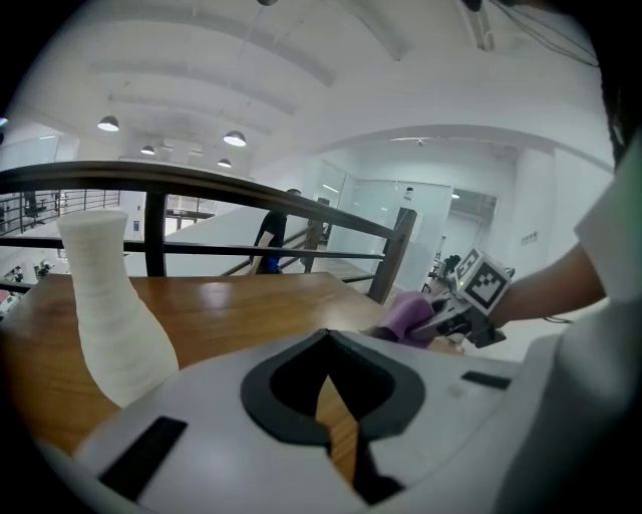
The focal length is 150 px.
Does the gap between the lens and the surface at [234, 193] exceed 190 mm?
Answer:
yes
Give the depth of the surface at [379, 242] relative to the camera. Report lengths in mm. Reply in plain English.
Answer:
Maybe 3379 mm.
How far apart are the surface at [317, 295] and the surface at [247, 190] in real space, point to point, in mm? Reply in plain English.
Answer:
About 399 mm apart.
